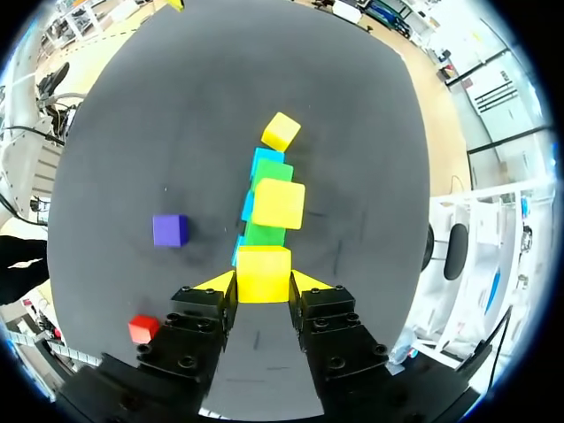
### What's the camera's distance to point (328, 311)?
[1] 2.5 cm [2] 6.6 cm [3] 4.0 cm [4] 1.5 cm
2

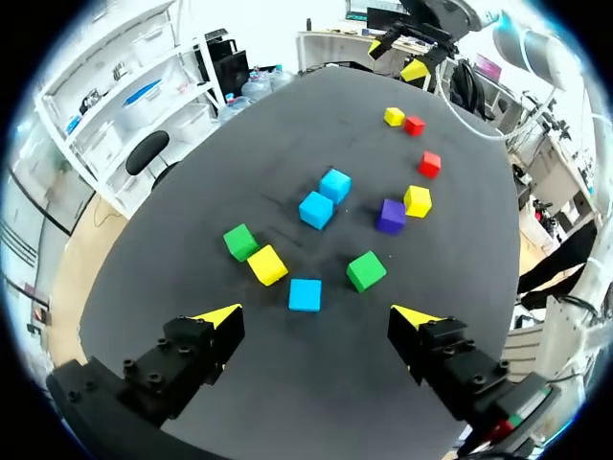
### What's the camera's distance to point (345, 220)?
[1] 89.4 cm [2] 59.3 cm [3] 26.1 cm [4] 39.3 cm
3

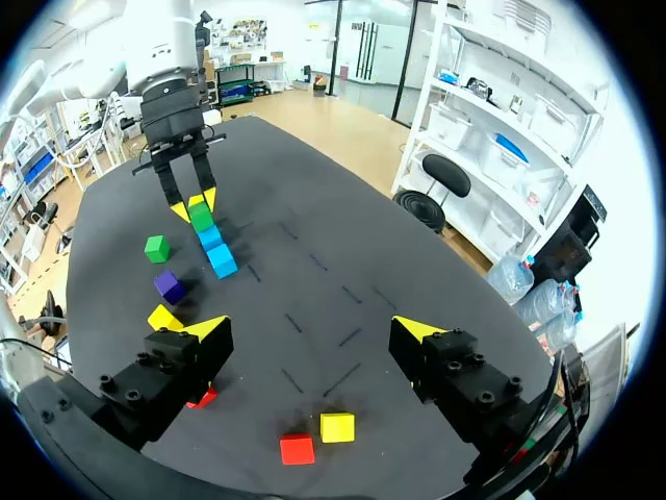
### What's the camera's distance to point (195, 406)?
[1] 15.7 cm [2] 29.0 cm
1

